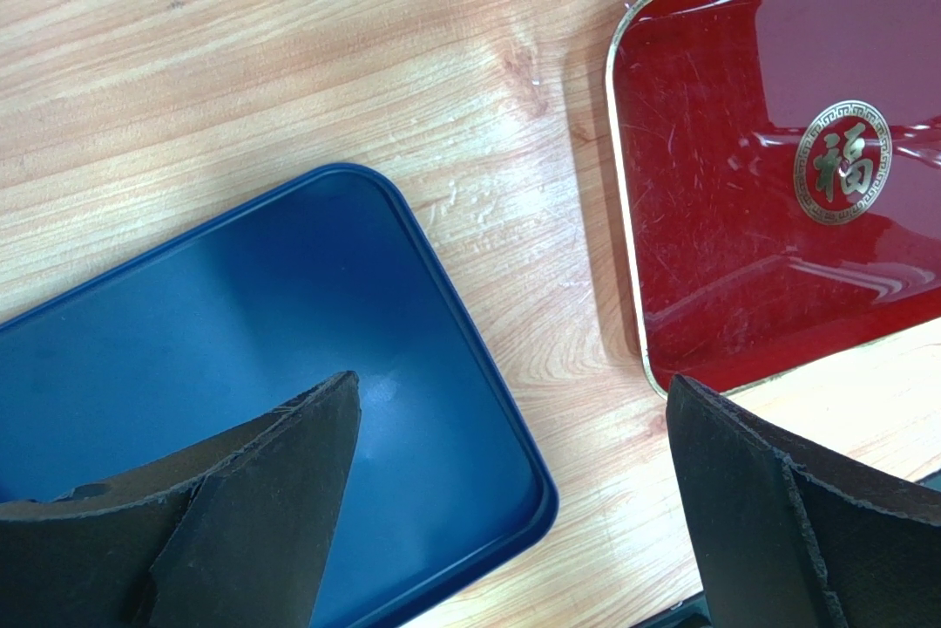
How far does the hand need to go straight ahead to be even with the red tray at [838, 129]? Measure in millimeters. 148 mm
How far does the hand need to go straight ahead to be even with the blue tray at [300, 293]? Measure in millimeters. 61 mm
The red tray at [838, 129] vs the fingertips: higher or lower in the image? higher
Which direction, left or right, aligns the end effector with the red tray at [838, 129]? right
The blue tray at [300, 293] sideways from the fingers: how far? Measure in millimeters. left by 80 mm
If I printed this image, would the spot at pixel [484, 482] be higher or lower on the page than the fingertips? lower
